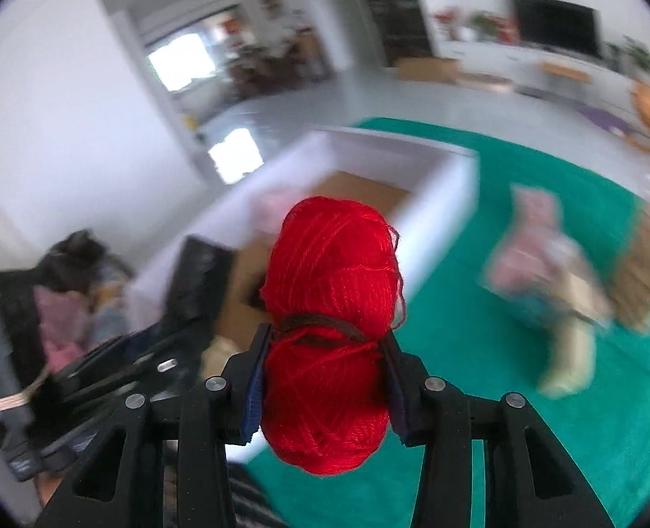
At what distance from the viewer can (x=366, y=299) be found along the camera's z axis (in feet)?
0.323

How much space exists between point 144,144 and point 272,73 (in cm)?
291.9

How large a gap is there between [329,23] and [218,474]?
4582 mm

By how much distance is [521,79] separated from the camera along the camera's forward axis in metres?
1.644

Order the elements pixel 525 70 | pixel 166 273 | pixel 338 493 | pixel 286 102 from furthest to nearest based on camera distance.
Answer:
pixel 286 102
pixel 525 70
pixel 166 273
pixel 338 493

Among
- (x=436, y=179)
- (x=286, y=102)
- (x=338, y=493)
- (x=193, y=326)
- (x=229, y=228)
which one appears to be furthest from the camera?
(x=286, y=102)

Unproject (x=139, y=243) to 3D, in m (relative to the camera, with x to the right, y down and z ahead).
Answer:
(-1.424, -0.152, 1.811)

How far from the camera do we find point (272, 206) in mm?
436

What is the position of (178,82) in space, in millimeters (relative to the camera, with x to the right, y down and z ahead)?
(-2191, -2704, 3101)

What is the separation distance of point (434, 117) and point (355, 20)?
94.28 inches

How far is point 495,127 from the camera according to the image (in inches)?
59.40

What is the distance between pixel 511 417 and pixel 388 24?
141.69 inches

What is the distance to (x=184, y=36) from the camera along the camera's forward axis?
2.782 metres

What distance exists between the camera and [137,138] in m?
1.530

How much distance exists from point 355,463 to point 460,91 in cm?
291.8

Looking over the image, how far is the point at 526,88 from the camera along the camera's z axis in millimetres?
1665

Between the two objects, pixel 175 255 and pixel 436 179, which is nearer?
pixel 436 179

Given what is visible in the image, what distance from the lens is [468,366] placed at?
249 mm

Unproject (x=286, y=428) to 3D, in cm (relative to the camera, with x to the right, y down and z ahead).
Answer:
(-1.3, 5.6, 8.3)

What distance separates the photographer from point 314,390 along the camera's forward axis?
85mm

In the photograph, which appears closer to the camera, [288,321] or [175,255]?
[288,321]

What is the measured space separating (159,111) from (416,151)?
204.6 cm

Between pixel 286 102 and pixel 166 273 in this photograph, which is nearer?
pixel 166 273
